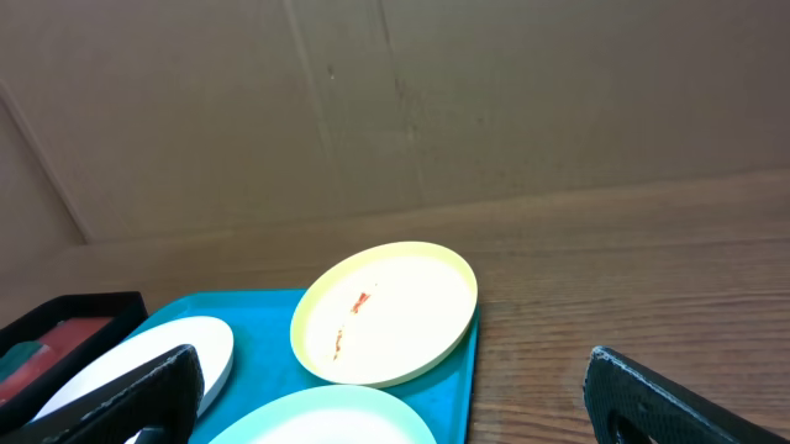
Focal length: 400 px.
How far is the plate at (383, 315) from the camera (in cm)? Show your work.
True size ≈ 17.9 cm
Opposite edges: (297, 359), (472, 272)
Apparent size = sqrt((472 - 297)^2 + (359 - 272)^2) = 195 px
Distance from the camera = focal length * true size / apparent size = 400 * 17.9 / 195 = 36.7 cm
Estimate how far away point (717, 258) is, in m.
0.374
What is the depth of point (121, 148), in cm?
77.7
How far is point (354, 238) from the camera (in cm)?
60.9
